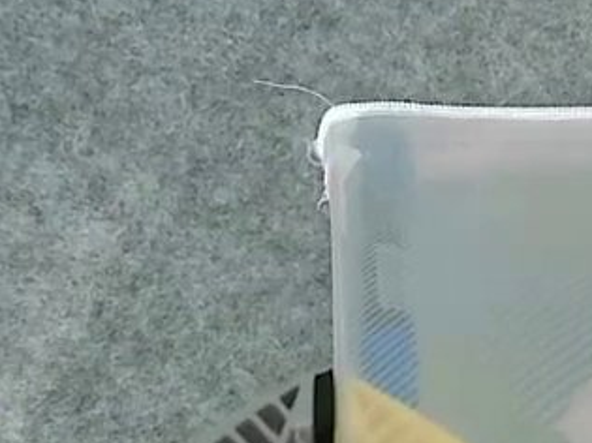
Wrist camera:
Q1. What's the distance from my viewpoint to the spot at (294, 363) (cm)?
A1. 26.3 cm, roughly.

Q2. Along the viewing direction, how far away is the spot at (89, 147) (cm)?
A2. Somewhere near 25.6 cm.

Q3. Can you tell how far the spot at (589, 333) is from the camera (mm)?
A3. 197 mm from the camera.

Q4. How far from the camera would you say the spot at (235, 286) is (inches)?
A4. About 10.3 in.

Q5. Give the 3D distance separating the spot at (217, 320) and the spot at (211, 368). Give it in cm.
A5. Around 1.5 cm.

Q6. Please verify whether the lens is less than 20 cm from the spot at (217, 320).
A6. no

